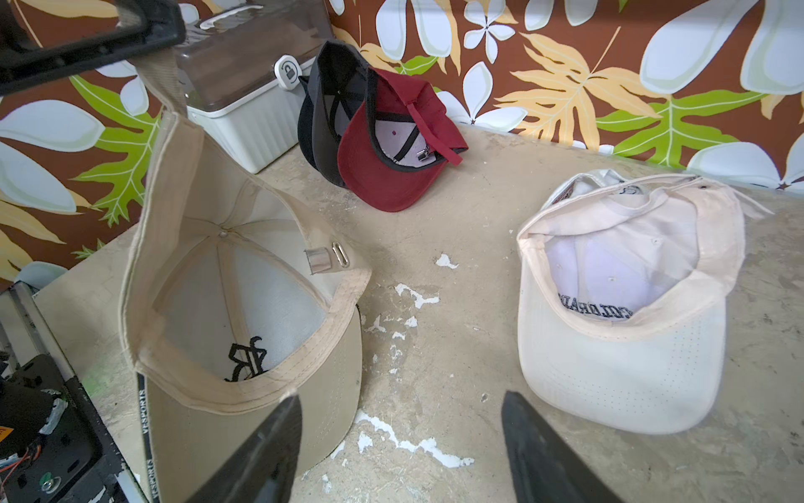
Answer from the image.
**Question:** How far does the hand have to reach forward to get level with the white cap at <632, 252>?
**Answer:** In the pointing direction, the distance still to close between the jaws and the white cap at <632, 252> is 24.6 cm.

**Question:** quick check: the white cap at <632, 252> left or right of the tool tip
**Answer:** With the gripper as reference, the white cap at <632, 252> sits to the right.

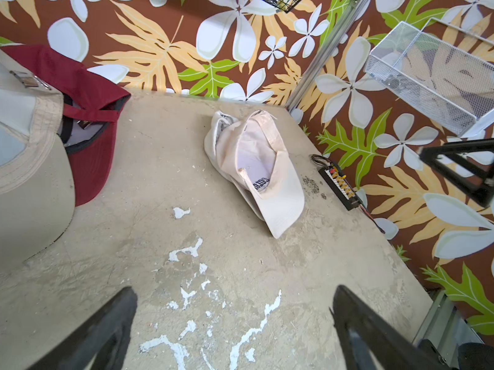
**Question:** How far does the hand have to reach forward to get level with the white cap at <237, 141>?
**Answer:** In the pointing direction, the distance still to close between the jaws and the white cap at <237, 141> is 31.7 cm.

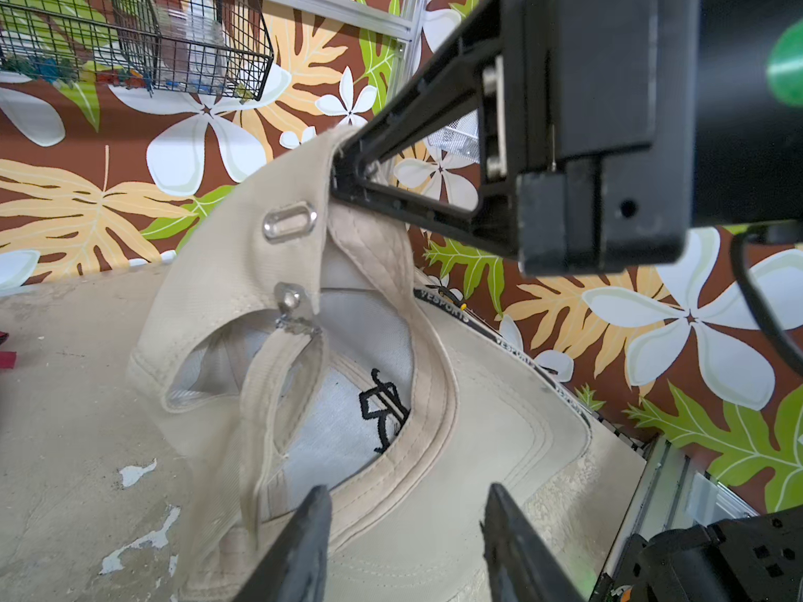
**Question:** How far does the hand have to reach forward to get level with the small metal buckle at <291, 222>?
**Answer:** In the pointing direction, the distance still to close between the jaws and the small metal buckle at <291, 222> is 6.6 cm.

